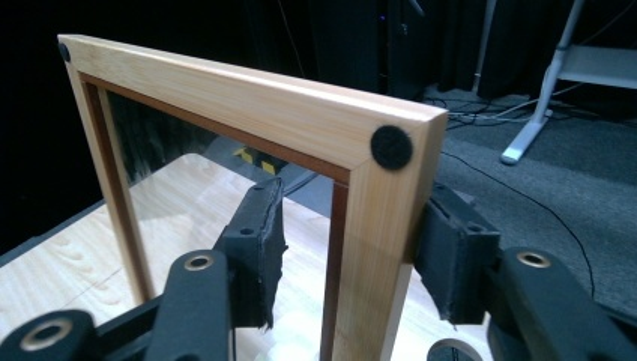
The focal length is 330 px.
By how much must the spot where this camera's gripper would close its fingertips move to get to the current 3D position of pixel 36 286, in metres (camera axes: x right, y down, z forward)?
(-0.376, 0.132, 0.311)

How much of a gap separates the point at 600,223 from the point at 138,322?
149.9 cm

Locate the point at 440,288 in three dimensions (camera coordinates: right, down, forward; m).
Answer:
(0.030, 0.026, 0.079)

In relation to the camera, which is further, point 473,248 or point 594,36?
point 594,36

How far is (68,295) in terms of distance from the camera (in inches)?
15.99

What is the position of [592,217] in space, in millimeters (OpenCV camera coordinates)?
(988, 133, 1165)

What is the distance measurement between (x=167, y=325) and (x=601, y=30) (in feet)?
6.374

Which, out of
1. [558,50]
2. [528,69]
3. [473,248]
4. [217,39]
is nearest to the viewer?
[473,248]

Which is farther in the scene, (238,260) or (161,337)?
(238,260)

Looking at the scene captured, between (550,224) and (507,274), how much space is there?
4.482ft

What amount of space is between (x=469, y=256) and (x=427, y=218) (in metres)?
0.014

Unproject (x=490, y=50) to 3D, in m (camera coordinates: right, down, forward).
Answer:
(0.908, -0.684, 1.708)

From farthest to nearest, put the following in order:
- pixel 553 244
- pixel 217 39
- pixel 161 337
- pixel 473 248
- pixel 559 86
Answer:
pixel 559 86 → pixel 217 39 → pixel 553 244 → pixel 473 248 → pixel 161 337

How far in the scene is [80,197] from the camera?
1128 mm

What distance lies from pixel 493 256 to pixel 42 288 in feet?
1.779

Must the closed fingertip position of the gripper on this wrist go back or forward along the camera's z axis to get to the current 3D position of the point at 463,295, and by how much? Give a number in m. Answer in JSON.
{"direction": "back", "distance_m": 0.038}

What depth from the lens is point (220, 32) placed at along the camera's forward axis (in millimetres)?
1260

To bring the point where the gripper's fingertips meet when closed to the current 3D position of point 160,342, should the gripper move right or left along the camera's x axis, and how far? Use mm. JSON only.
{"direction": "left", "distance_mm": 33}

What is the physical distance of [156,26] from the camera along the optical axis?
108.1cm

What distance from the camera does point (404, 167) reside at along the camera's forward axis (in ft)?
0.235

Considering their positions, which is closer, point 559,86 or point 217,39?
point 217,39

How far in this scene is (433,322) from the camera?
0.323 metres

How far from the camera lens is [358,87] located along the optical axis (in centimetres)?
154.0

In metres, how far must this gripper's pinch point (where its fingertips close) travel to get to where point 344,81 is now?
1.503

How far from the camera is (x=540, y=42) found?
5.409 ft

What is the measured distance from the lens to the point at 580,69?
1.395 metres

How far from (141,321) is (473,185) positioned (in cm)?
147.3
